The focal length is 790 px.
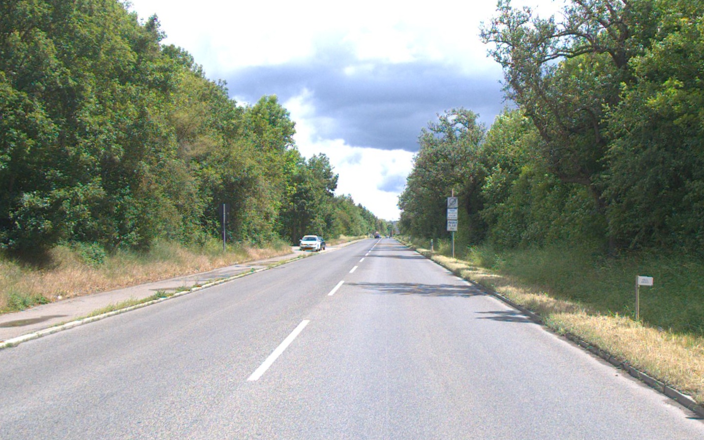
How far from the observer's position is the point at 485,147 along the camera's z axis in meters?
51.3

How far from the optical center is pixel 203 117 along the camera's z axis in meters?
40.7

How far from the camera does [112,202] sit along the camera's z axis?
27799 mm

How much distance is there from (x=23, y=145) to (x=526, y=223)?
27225 millimetres

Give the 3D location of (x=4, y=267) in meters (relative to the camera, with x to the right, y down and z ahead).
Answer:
(-8.57, 1.14, 20.27)

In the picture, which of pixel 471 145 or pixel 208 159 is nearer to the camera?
pixel 208 159

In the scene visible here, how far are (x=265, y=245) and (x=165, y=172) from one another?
26.9 metres

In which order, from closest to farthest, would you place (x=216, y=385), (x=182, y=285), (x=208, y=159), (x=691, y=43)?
(x=216, y=385) → (x=691, y=43) → (x=182, y=285) → (x=208, y=159)

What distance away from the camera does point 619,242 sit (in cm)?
2233

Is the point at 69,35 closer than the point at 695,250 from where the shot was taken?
No

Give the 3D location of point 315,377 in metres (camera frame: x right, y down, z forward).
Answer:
(-0.39, 1.59, 8.45)

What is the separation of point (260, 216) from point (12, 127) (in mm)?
39586

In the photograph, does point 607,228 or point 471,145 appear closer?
point 607,228

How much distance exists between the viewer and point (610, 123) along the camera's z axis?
20.6m

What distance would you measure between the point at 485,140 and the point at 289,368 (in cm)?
4359

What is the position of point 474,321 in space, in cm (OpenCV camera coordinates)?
(219, 172, 1408)

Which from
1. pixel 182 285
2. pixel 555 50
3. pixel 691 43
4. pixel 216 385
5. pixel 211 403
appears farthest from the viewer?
pixel 182 285

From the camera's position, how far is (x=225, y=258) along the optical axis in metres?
41.2

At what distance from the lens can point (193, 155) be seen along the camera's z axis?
37540 mm

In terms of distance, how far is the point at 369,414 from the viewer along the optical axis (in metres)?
6.79

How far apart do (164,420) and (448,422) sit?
2343mm

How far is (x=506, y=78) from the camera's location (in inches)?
973

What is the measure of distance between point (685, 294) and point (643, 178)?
5.05 metres
